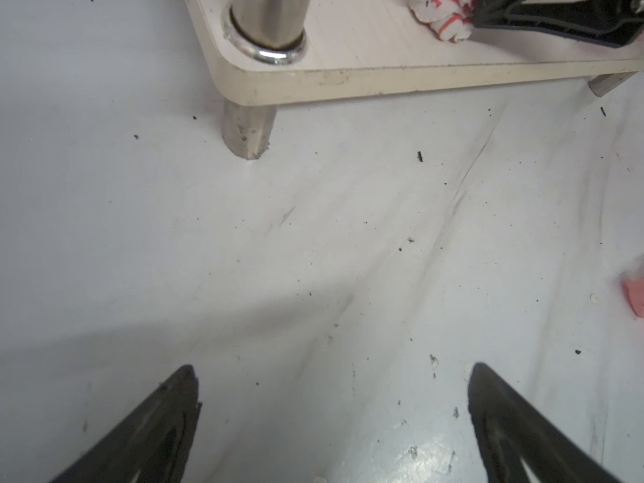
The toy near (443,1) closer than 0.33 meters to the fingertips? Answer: Yes.
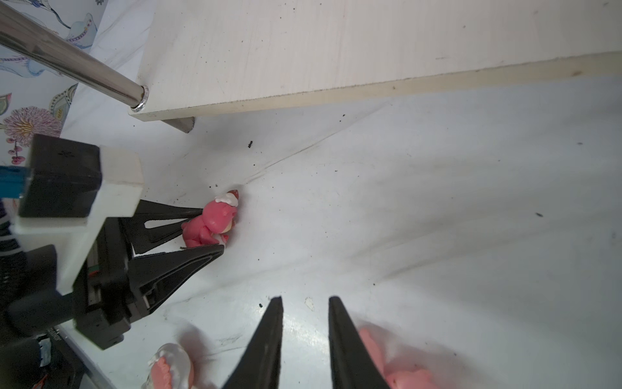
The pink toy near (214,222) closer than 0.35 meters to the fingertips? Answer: Yes.
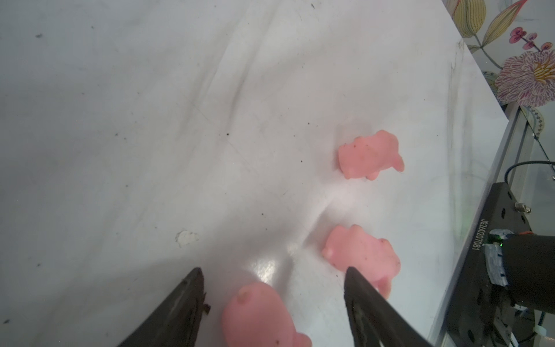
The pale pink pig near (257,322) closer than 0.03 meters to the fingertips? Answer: Yes.
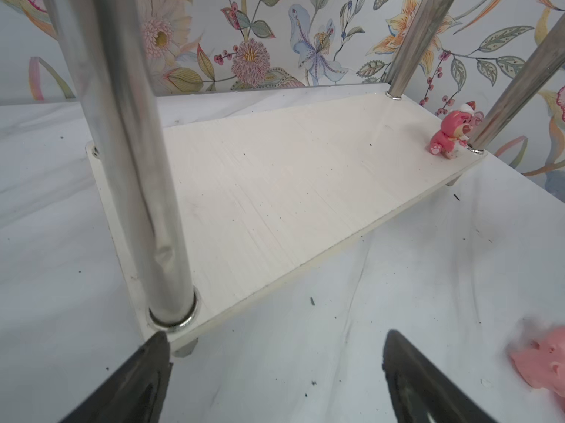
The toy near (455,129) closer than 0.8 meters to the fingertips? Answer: Yes.
